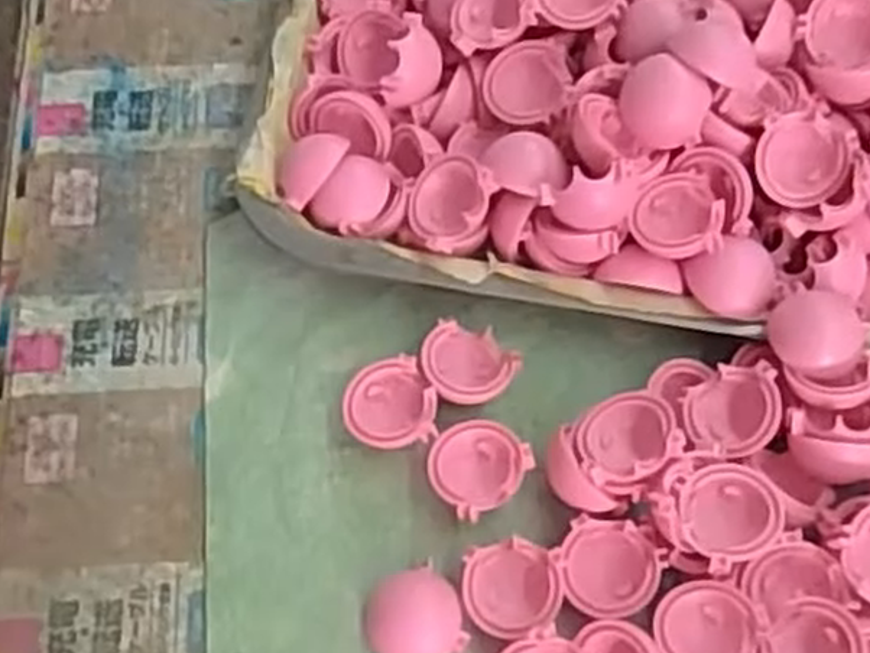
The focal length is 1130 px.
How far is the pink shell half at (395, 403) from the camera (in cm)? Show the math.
Opposite edges: (340, 405), (438, 405)
Actual span ~ 3.1 cm
Span in pixels = 438 - 340 = 98 px
Depth = focal length * actual span / span in pixels = 1130 * 3.1 / 98 = 35.7 cm
